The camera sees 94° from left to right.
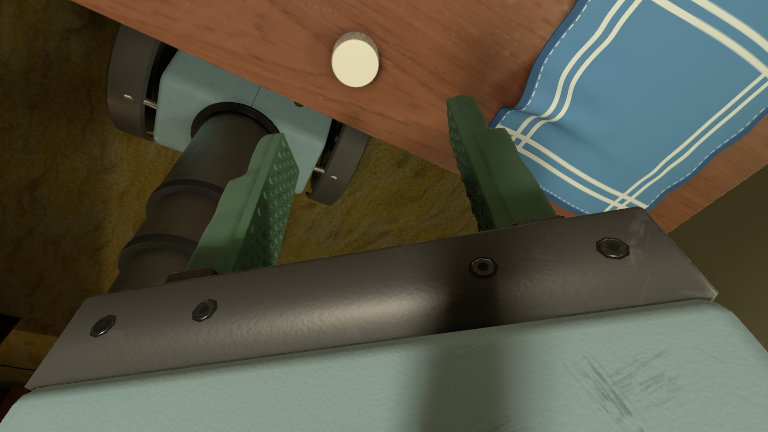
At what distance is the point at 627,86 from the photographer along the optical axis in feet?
0.958

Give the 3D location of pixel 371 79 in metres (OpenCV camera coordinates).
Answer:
(-0.009, -0.100, 0.263)

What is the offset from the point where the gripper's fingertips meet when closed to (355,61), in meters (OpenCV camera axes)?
(-0.014, -0.076, 0.105)

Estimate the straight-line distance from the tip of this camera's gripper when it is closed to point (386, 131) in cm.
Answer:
16.8

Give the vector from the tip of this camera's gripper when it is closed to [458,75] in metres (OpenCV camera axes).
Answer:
(0.065, -0.077, 0.133)

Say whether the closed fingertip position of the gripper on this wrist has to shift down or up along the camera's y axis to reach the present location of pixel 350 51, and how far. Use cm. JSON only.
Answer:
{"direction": "up", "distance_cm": 8.1}

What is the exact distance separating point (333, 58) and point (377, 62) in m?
0.031

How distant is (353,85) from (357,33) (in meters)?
0.035

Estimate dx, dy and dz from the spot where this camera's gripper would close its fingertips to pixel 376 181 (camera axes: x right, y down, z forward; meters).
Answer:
(-0.021, -0.095, 1.188)

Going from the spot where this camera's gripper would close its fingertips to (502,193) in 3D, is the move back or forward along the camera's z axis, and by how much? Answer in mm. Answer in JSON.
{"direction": "back", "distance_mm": 58}

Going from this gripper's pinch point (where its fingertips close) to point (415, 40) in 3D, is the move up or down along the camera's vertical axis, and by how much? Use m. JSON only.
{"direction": "up", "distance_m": 0.096}

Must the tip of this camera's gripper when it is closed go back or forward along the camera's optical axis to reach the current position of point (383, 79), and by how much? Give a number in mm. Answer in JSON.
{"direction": "forward", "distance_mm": 133}

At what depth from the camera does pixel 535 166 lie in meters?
0.341

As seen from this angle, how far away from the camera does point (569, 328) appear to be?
0.049 meters

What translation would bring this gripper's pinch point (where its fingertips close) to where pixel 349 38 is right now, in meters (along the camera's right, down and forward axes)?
(-0.017, -0.088, 0.097)

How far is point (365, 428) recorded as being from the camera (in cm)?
4.5

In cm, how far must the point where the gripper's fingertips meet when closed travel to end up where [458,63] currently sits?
16.5

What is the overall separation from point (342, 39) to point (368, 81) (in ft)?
0.107

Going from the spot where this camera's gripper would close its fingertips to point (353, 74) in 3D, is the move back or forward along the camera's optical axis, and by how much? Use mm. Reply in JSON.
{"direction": "forward", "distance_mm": 111}

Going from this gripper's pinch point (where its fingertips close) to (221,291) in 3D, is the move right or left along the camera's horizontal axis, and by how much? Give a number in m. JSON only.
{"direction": "left", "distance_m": 0.024}
